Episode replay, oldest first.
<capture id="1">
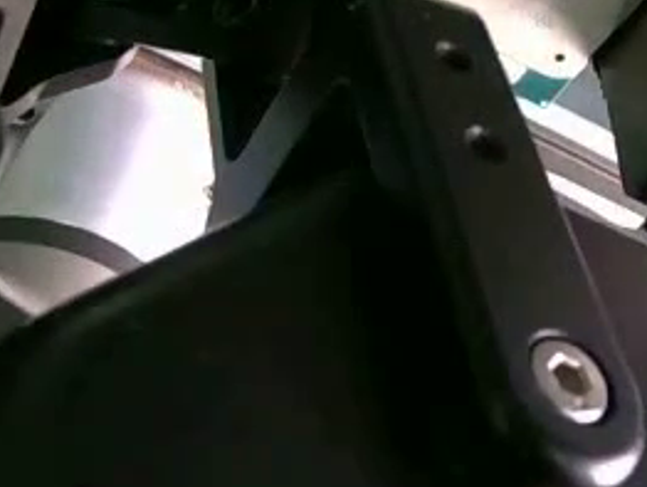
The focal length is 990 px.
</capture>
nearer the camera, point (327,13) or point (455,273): point (455,273)
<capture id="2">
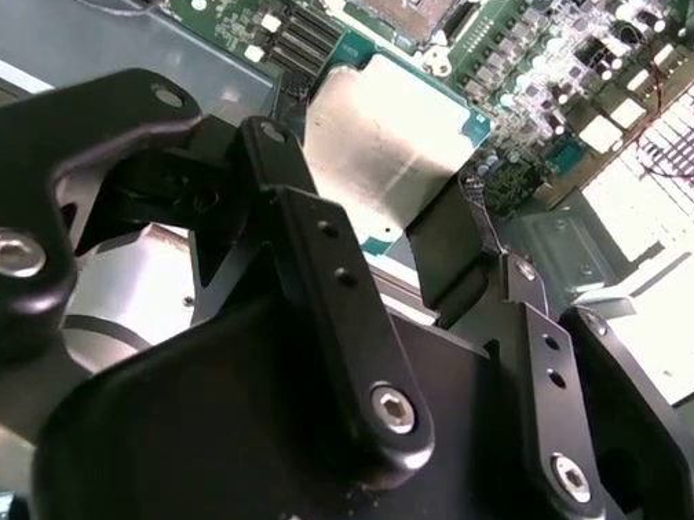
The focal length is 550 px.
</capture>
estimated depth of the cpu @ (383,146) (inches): 6.0
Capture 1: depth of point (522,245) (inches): 3.0
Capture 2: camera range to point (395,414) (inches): 2.8
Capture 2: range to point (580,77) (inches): 14.1
